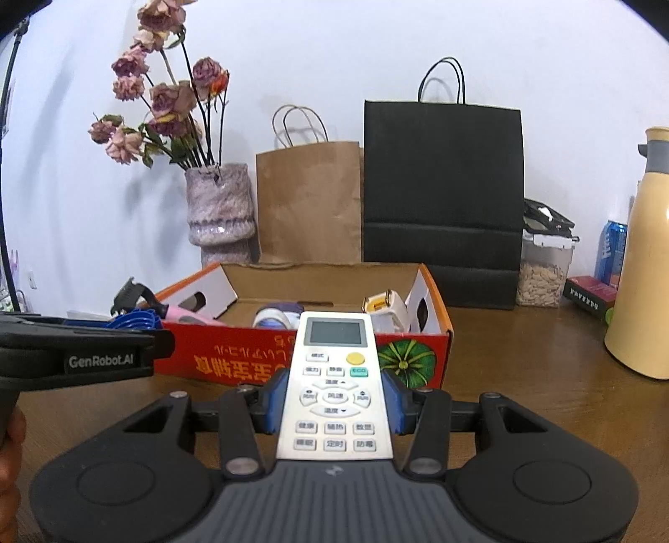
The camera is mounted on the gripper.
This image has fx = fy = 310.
Quick one: depth of the spot at pixel (428, 508), in m? Number only. -> 0.044
whats closer to the camera the spot at pixel (326, 318) or the spot at pixel (345, 380) -> spot at pixel (345, 380)
Estimate depth: the spot at pixel (569, 286). In m, please. Number only. -> 0.452
Please report the distance between the lens and the spot at pixel (101, 257). In m, please. Number only. -> 0.763
How far does the spot at pixel (460, 67) lie from the point of view of this shot, in m? Number only. -> 0.393
What is the distance between the camera and the spot at pixel (453, 312), in m? Number only. -> 0.445
Distance between the spot at pixel (569, 286) and the spot at pixel (453, 312) please
In m, please. Number only. -> 0.255
So how far is the spot at pixel (345, 380) from the spot at pixel (326, 318), in m? Number only. -> 0.055
